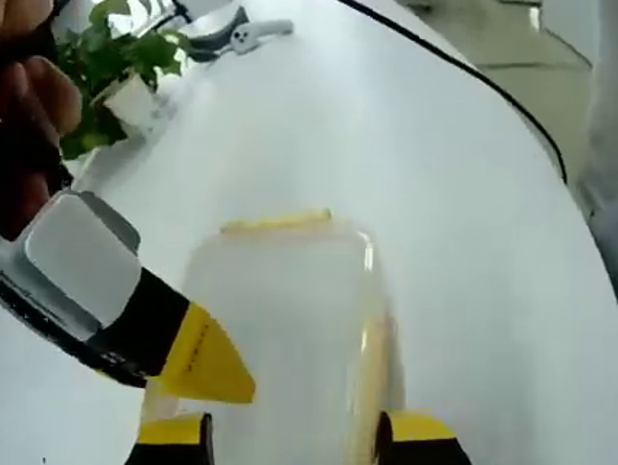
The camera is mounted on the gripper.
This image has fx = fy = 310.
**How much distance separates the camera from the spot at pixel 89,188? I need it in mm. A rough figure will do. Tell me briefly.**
520 mm, roughly.

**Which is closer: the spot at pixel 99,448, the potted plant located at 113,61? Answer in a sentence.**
That's the spot at pixel 99,448.

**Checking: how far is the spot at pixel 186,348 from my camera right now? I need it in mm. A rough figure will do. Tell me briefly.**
About 78 mm.

